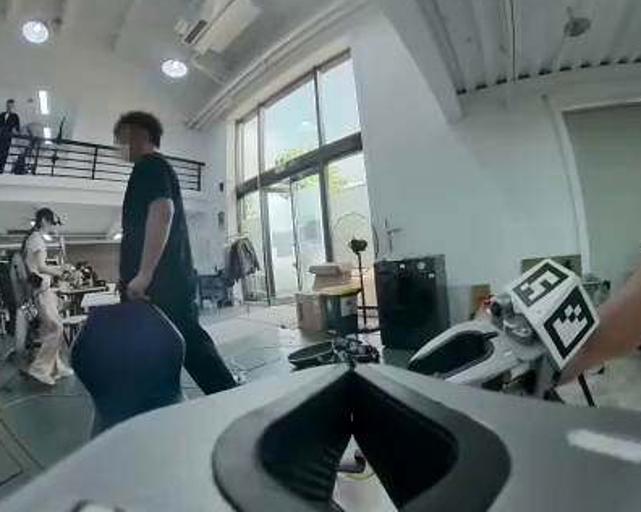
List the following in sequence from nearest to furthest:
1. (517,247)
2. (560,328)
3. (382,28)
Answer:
(560,328) → (517,247) → (382,28)

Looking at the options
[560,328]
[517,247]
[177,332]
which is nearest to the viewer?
[560,328]

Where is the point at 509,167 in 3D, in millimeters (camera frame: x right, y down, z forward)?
(2003, -943, 2071)

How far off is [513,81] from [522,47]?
55.1cm

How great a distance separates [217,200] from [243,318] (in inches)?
119.28

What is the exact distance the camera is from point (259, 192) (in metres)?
4.961

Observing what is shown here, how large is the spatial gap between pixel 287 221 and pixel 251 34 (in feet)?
13.236

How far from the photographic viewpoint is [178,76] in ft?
15.941

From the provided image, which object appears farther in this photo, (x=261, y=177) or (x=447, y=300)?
(x=261, y=177)

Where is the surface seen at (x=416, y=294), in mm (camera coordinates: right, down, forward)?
(864, 351, 2084)

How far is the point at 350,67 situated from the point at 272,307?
15.378ft

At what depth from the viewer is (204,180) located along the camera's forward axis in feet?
19.755

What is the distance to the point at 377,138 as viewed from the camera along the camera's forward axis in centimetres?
301.2

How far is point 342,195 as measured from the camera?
380.2cm

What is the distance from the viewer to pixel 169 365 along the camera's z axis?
893 millimetres

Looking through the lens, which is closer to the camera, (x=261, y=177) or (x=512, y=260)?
(x=512, y=260)

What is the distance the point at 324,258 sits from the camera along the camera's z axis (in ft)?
13.500

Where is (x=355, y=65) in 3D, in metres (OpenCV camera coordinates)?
(0.479, -2.930, 3.128)

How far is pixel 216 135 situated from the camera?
568.2 centimetres

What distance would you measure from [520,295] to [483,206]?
8.752 feet

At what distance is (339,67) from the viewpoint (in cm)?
368.0

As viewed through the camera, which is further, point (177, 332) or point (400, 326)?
point (400, 326)

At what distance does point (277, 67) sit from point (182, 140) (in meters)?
3.174
